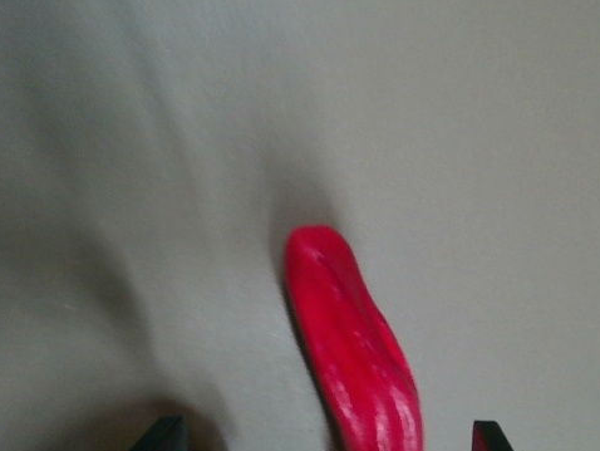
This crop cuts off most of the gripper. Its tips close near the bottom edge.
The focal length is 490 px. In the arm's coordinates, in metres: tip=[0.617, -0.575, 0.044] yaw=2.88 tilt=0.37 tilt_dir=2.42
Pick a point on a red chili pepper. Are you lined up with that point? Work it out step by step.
Red chili pepper: at (358, 359)
Where the gripper would land: (299, 384)
Offset right in the picture ~ 0.017 m
Offset up in the picture ~ 0.021 m
Picture right, in the arm's axes = (cos(yaw), sin(yaw)) = (cos(2.88), sin(2.88)) = (-0.966, 0.259)
Picture up, in the arm's axes = (-sin(yaw), cos(yaw)) = (-0.259, -0.966)
Move = offset right * picture right + offset up * picture up = 0.017 * (-0.966, 0.259) + 0.021 * (-0.259, -0.966) = (-0.022, -0.016) m
New position = tip + move = (0.617, -0.575) + (-0.022, -0.016) = (0.595, -0.591) m
Distance to move = sqrt((-0.022)**2 + (-0.016)**2) = 0.027 m
Lined up (within 0.02 m)? 0.027 >= 0.02, so no
